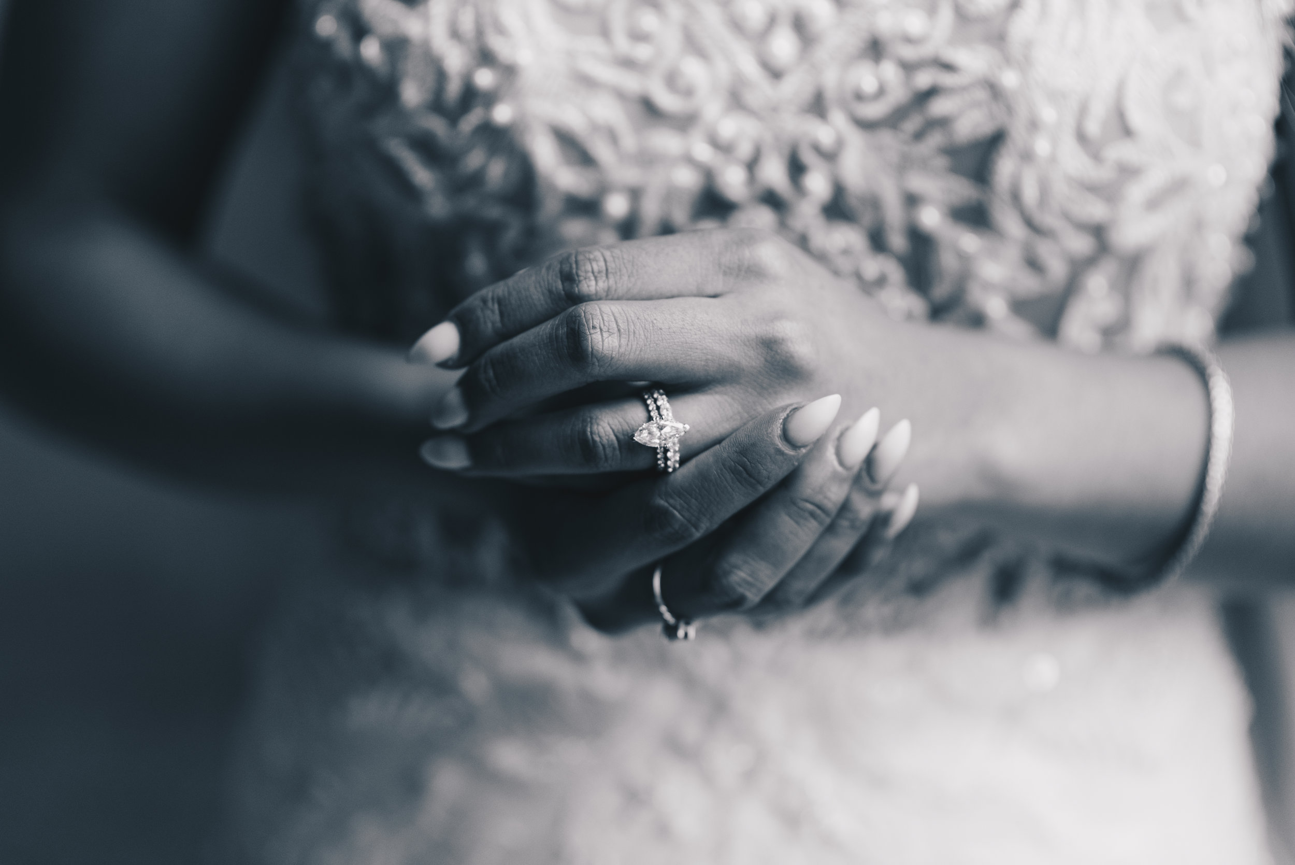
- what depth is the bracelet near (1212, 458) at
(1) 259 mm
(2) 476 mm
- 1
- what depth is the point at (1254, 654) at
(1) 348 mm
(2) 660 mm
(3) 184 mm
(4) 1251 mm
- 1
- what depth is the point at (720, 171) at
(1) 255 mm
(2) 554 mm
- 1
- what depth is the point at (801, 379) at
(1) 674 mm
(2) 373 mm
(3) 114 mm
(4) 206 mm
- 4
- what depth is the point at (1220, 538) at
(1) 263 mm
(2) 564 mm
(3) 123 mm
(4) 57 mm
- 1
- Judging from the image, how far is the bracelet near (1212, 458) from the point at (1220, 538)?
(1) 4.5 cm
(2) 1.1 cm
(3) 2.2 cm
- 3
